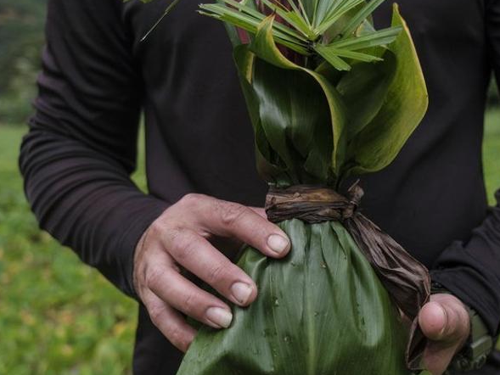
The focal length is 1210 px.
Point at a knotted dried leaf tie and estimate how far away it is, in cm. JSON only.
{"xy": [369, 242], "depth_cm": 102.8}
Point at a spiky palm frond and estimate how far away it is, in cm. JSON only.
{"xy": [320, 8], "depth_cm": 97.3}
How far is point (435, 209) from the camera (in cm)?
121.2
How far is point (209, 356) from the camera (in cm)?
99.2
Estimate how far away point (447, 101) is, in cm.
121.5
